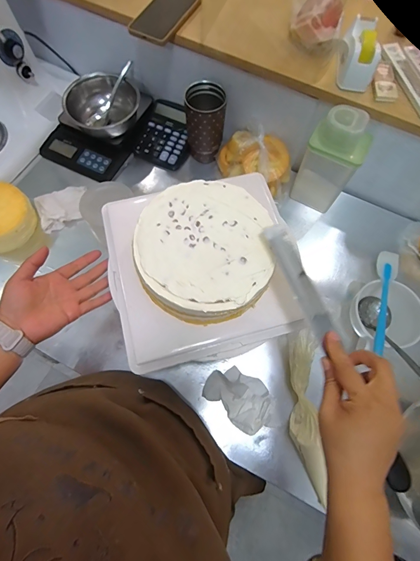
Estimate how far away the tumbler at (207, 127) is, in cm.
65.7
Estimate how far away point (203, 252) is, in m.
0.396
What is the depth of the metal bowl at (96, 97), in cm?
67.1
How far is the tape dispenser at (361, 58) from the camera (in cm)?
52.4
